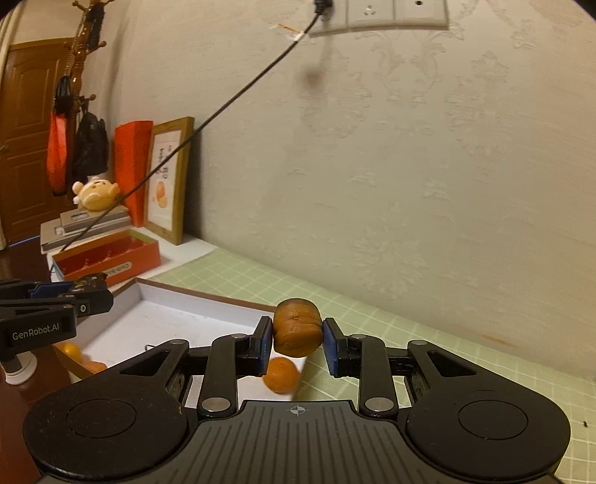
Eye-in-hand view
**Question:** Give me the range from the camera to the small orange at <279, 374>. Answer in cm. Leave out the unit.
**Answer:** 28.7

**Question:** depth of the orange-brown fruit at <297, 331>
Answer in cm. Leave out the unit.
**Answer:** 12.9

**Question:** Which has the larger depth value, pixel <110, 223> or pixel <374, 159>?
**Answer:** pixel <110, 223>

